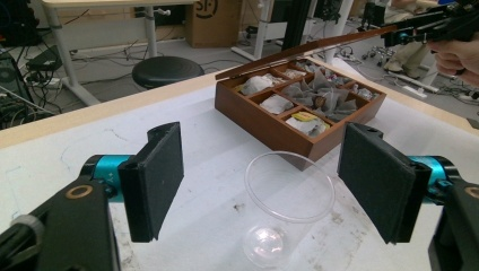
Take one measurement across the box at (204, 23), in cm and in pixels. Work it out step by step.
Real size ≈ 56.7 cm
Edge pixels: (185, 23), (238, 23)
Size in the image = 238 − 185 = 53 px
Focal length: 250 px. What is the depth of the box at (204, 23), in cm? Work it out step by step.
Depth = focal length × real size ÷ size in the image = 250 × 56.7 ÷ 53 = 267.5 cm
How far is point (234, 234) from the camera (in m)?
0.25
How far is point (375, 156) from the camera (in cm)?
8.4
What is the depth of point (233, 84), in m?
0.42
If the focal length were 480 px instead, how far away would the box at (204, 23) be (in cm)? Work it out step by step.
Depth = focal length × real size ÷ size in the image = 480 × 56.7 ÷ 53 = 513.5 cm
